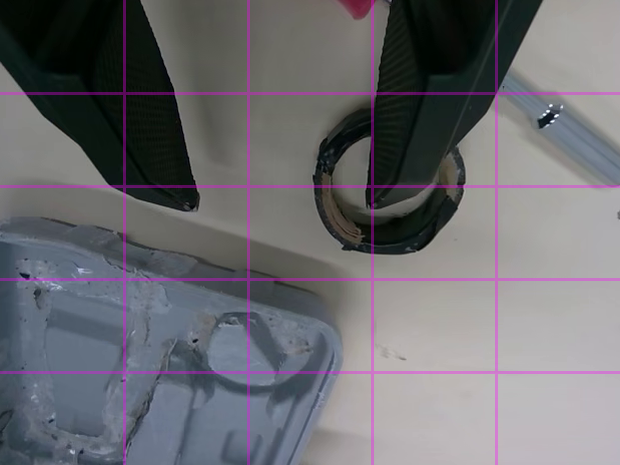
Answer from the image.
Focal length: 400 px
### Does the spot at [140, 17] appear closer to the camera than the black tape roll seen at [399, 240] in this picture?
Yep.

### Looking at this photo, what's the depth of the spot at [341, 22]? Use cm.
Approximately 9.4 cm.

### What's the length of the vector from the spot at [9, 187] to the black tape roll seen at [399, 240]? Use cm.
Approximately 11.5 cm.

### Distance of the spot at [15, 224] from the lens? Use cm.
Approximately 10.6 cm.

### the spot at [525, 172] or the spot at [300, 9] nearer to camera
The spot at [300, 9].

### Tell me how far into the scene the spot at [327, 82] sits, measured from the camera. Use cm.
Approximately 10.2 cm.

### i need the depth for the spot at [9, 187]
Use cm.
Approximately 11.4 cm.

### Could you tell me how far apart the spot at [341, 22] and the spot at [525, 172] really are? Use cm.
Approximately 7.0 cm.

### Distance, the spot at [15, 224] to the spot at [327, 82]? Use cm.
Approximately 9.3 cm.

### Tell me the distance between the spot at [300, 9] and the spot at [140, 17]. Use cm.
Approximately 3.8 cm.

